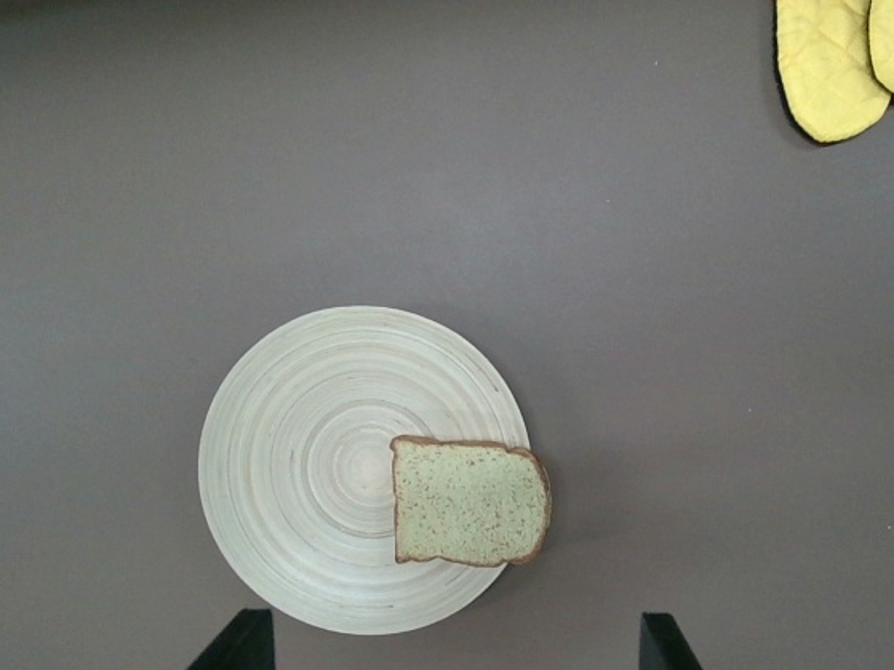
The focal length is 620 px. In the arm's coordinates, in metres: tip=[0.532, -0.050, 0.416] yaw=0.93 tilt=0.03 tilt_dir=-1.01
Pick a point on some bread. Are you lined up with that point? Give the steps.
Bread: at (467, 502)
Spot straight below the gripper: (493, 409)
Gap right in the image ≈ -0.024 m
Gap up in the image ≈ -0.080 m
Image right, in the arm's axes = (cos(yaw), sin(yaw)) = (cos(0.93), sin(0.93)) = (0.598, 0.802)
Image up, in the arm's axes = (-sin(yaw), cos(yaw)) = (-0.802, 0.598)
Move = gap right · image right + gap up · image up = -0.024 · (0.598, 0.802) + (-0.080) · (-0.802, 0.598) = (0.050, -0.067) m
Goal = tip + move = (0.532, -0.050) + (0.050, -0.067) = (0.582, -0.117) m
Distance to move = √(0.050² + (-0.067)²) = 0.084 m
Lined up (within 0.02 m)? 0.084 ≥ 0.02, so no
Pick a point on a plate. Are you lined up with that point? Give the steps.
Plate: at (367, 584)
Spot straight below the gripper: (493, 409)
Gap right in the image ≈ -0.122 m
Gap up in the image ≈ -0.164 m
Image right, in the arm's axes = (cos(yaw), sin(yaw)) = (cos(0.93), sin(0.93)) = (0.598, 0.802)
Image up, in the arm's axes = (-sin(yaw), cos(yaw)) = (-0.802, 0.598)
Move = gap right · image right + gap up · image up = -0.122 · (0.598, 0.802) + (-0.164) · (-0.802, 0.598) = (0.059, -0.196) m
Goal = tip + move = (0.532, -0.050) + (0.059, -0.196) = (0.591, -0.246) m
Distance to move = √(0.059² + (-0.196)²) = 0.205 m
Lined up (within 0.02 m)? 0.205 ≥ 0.02, so no
